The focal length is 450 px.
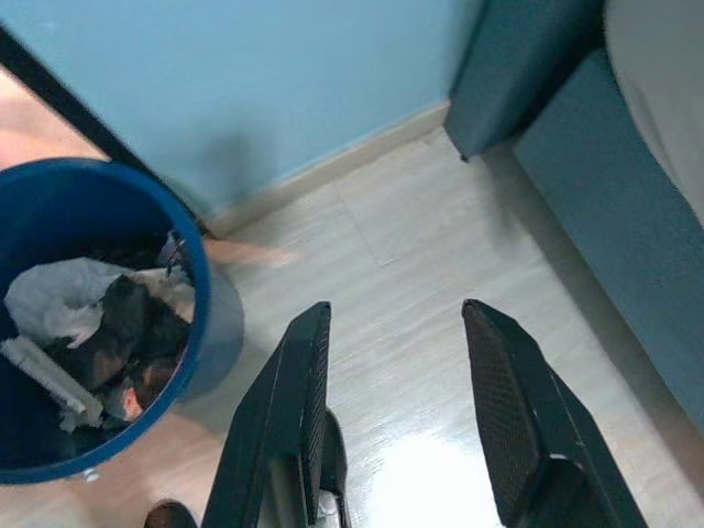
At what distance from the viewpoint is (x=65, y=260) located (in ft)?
1.68

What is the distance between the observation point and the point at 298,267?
67.8cm

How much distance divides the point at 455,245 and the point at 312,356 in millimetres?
615

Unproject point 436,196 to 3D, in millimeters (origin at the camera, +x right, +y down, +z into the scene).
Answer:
(132, -92, 696)

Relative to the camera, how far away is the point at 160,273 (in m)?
0.53

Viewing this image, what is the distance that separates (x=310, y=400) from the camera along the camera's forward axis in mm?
78

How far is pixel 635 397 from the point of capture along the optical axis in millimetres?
606

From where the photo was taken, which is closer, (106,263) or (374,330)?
(106,263)

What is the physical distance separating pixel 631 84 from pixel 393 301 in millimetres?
393

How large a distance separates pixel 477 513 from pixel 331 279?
0.37 metres

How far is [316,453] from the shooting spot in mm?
79

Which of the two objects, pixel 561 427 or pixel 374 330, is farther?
pixel 374 330

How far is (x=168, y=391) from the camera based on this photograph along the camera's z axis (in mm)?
408

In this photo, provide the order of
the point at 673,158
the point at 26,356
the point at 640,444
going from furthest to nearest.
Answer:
1. the point at 640,444
2. the point at 26,356
3. the point at 673,158

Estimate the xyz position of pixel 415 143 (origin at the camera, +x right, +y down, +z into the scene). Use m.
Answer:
(0.105, -0.185, 0.737)

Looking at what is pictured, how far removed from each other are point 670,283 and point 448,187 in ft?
1.05

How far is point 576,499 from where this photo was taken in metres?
0.07

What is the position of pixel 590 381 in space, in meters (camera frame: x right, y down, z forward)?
(0.332, 0.175, 0.617)

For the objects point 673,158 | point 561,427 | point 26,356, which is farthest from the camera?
point 26,356

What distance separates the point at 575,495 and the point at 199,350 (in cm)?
40.1

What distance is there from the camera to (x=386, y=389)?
631 millimetres

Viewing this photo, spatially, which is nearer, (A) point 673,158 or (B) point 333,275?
(A) point 673,158

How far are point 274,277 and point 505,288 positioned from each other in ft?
1.13
